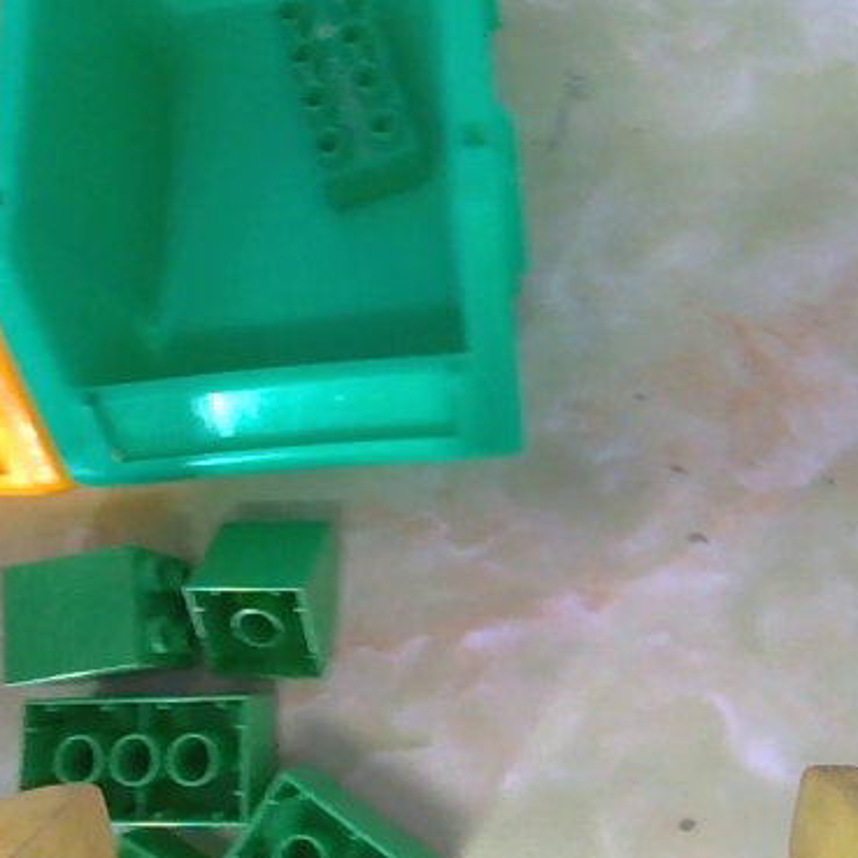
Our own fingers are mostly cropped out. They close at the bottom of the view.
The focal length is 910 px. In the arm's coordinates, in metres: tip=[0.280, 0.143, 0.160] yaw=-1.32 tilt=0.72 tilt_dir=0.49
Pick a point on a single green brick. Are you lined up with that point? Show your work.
Single green brick: at (354, 89)
Where the gripper would land if lowered straight down: (568, 751)
Gap right in the picture ≈ -0.047 m
Gap up in the picture ≈ 0.184 m
Picture right, in the arm's axes = (cos(yaw), sin(yaw)) = (cos(-1.32), sin(-1.32)) = (0.248, -0.969)
Picture up, in the arm's axes = (-sin(yaw), cos(yaw)) = (0.969, 0.248)
Move = gap right × picture right + gap up × picture up = -0.047 × (0.248, -0.969) + 0.184 × (0.969, 0.248) = (0.167, 0.091) m
New position = tip + move = (0.280, 0.143) + (0.167, 0.091) = (0.447, 0.234) m
Length of the move = √(0.167² + 0.091²) = 0.190 m
Lined up (within 0.02 m)? 0.190 ≥ 0.02, so no
